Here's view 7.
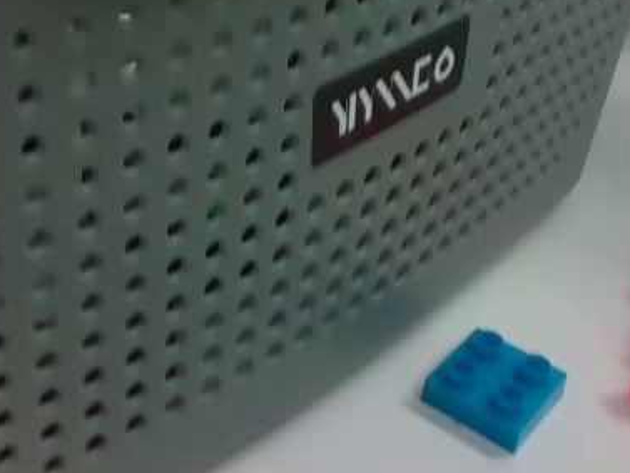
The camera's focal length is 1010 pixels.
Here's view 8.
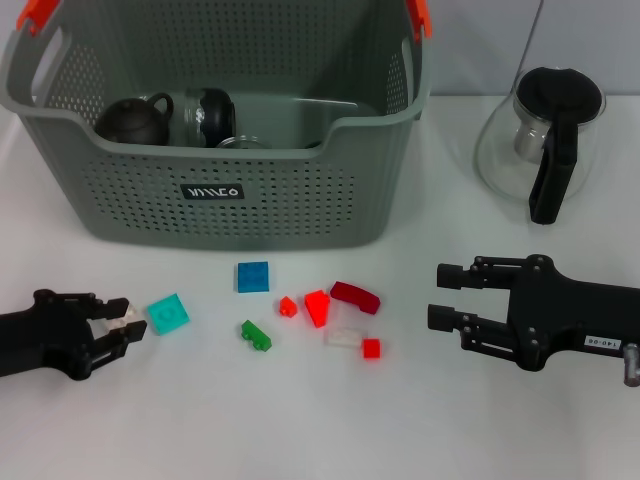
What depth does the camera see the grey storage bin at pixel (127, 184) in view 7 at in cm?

19.6

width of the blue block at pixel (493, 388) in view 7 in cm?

3.2

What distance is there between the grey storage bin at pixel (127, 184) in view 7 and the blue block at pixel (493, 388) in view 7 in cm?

14.9

